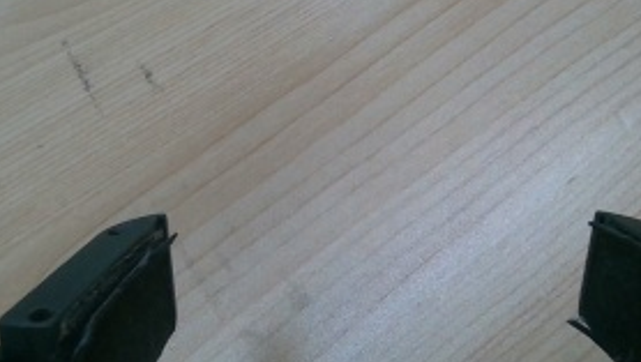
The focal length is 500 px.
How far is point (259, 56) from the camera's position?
0.181m

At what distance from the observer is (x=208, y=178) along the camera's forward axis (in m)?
0.161

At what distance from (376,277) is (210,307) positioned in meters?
0.048

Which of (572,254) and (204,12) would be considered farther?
(204,12)

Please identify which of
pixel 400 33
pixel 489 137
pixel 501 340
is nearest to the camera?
pixel 501 340

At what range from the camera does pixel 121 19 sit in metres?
0.198

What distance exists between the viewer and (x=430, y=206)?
14.7 cm

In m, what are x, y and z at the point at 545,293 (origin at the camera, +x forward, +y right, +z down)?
(0.132, 0.060, 0.030)

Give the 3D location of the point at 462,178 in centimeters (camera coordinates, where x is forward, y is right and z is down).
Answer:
(15.0, 4.2, -0.1)

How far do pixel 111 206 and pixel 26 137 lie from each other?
0.047 metres

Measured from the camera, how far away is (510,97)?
160mm

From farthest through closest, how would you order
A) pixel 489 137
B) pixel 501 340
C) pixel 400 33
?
pixel 400 33
pixel 489 137
pixel 501 340

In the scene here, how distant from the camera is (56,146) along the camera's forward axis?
0.574ft

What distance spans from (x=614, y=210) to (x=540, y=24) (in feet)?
0.228

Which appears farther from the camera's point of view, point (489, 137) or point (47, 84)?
point (47, 84)

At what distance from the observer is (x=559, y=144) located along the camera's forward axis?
0.151 metres

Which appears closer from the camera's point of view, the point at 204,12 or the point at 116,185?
the point at 116,185

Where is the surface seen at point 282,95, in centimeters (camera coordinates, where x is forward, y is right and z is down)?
(17.2, -1.3, -2.9)

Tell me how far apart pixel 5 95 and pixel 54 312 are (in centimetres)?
15.7

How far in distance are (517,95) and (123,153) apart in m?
0.131

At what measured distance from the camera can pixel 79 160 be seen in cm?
17.1

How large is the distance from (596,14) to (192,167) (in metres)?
0.144

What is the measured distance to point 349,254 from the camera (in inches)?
5.66
